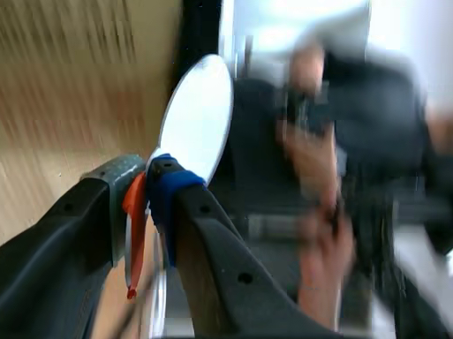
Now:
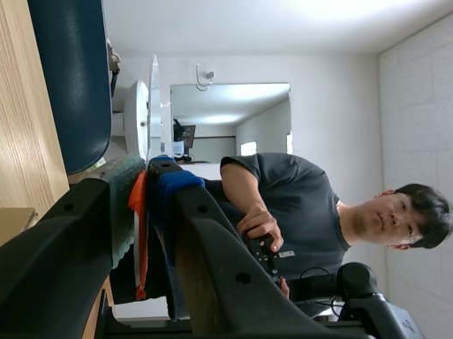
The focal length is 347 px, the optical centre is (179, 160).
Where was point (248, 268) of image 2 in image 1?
on the gripper
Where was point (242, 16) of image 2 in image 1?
out of view
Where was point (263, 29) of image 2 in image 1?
out of view
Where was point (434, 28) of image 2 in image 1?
out of view
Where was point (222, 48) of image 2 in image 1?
out of view
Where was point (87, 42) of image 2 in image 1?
out of view
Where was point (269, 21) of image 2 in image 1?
out of view
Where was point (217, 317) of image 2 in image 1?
on the gripper
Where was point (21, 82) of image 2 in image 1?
out of view
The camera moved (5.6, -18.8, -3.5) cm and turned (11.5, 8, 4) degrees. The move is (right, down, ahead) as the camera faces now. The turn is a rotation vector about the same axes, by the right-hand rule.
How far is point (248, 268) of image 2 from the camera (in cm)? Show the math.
In image 1: it moves with the camera, so can't triangulate
Estimated depth: about 6.8 cm
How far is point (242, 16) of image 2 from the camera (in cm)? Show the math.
In image 1: out of view, so can't triangulate
Estimated depth: about 204.8 cm
